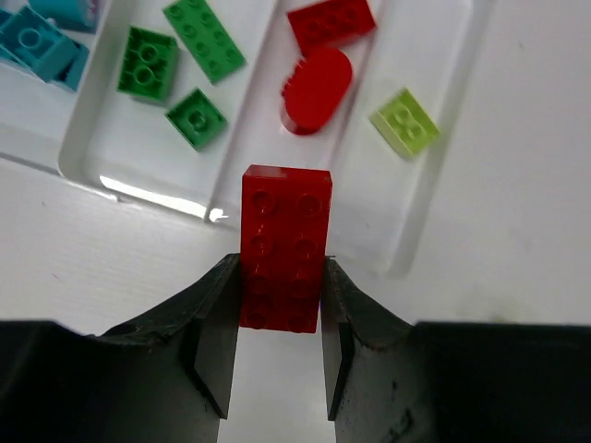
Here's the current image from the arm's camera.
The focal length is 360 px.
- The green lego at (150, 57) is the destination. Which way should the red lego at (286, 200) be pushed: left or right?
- Left.
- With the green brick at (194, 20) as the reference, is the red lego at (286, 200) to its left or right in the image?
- Right.
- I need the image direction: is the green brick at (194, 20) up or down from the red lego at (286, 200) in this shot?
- Up.
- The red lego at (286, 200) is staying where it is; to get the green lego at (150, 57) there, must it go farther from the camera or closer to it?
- Closer.
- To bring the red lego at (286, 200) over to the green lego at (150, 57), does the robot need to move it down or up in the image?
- Up.
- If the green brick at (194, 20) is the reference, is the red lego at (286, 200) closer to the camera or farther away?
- Closer.
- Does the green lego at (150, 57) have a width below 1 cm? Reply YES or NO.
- NO.
